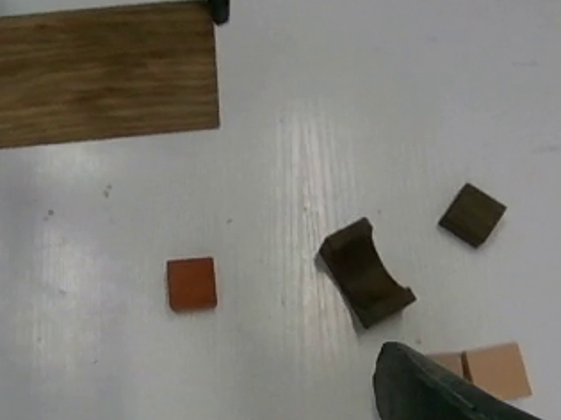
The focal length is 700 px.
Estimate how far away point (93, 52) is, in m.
0.166
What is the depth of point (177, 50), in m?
0.167
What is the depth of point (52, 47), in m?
0.165
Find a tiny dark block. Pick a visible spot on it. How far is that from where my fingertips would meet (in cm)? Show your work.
Where the fingertips would meet: pixel (172, 355), depth ≈ 14.9 cm
Tiny dark block: pixel (474, 214), depth ≈ 44.3 cm
Ahead = object depth - fingertip depth = 44.3 - 14.9 = 29.4 cm
Right of the fingertips ≈ 18.1 cm
Down from the fingertips ≈ -5.3 cm
Straight-line distance = √(ahead² + right² + down²) = √(29.4² + 18.1² + (-5.3)²) = 34.9 cm
